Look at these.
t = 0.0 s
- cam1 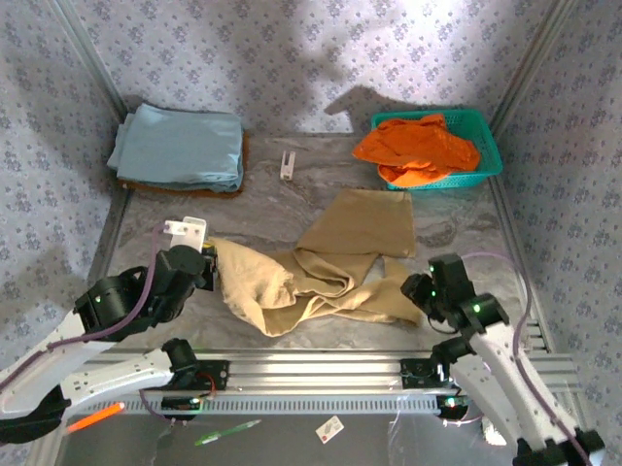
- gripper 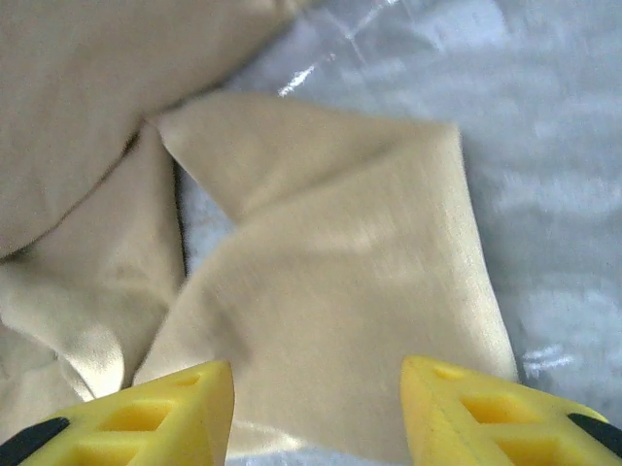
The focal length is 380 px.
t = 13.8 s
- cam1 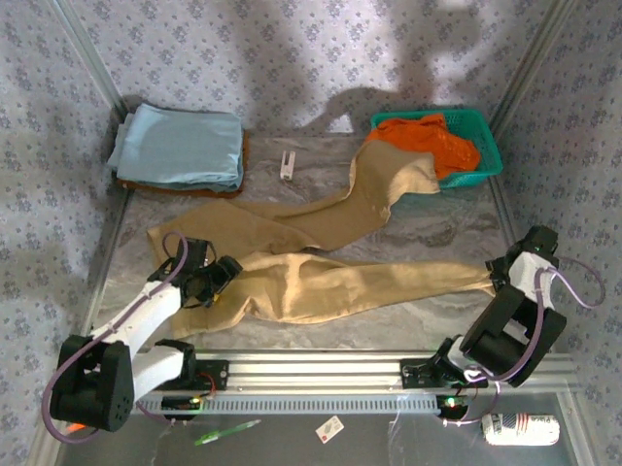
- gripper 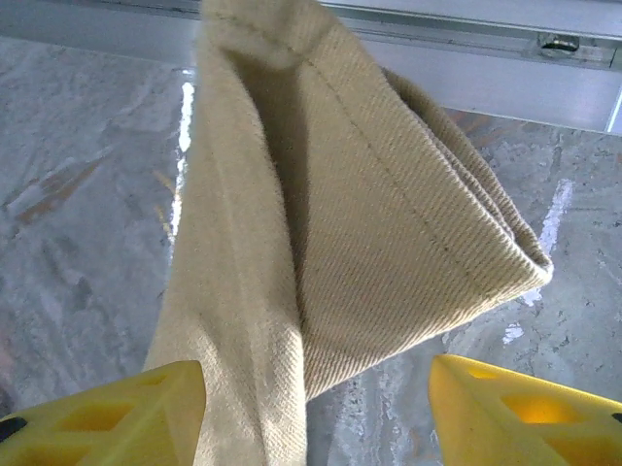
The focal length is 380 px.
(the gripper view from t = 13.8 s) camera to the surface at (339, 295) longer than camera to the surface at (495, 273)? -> Yes.
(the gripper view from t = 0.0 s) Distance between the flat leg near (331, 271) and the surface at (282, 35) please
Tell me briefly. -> Roughly 0.11 meters in a straight line.
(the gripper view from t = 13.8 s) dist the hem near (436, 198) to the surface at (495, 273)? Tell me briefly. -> Around 0.02 meters.
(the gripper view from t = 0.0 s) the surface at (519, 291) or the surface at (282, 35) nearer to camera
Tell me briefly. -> The surface at (519, 291) is closer to the camera.
